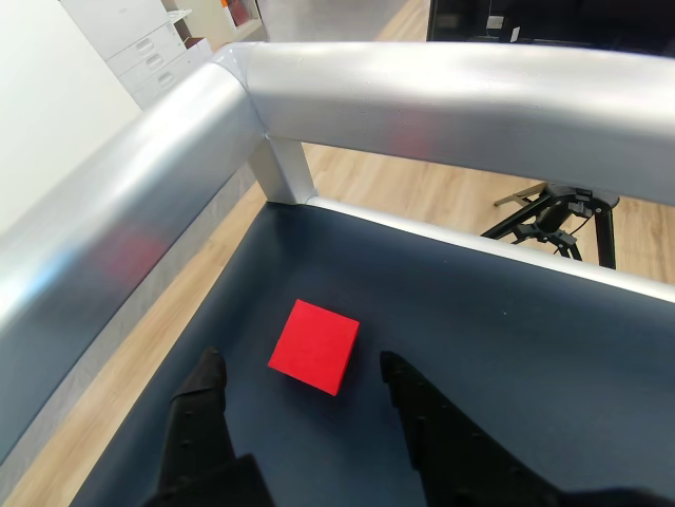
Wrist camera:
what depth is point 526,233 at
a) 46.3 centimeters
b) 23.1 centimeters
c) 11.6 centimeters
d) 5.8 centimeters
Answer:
a)
